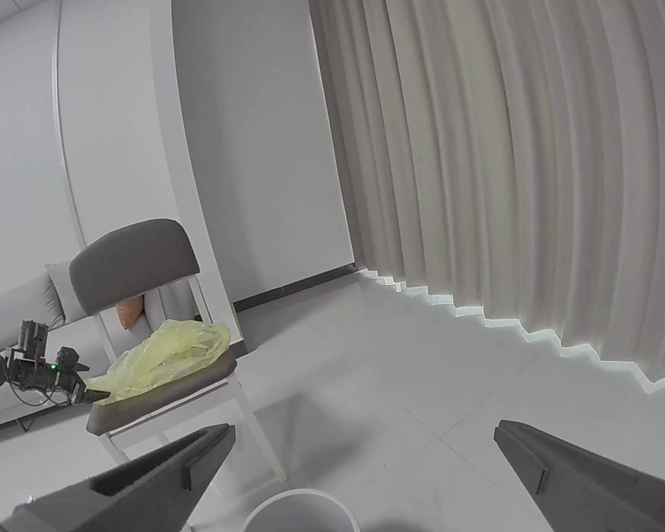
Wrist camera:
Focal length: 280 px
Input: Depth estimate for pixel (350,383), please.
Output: Roughly 111.3 cm
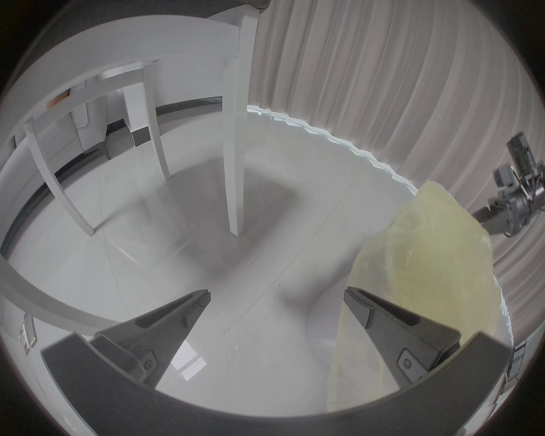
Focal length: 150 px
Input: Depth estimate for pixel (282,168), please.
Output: Roughly 62.5 cm
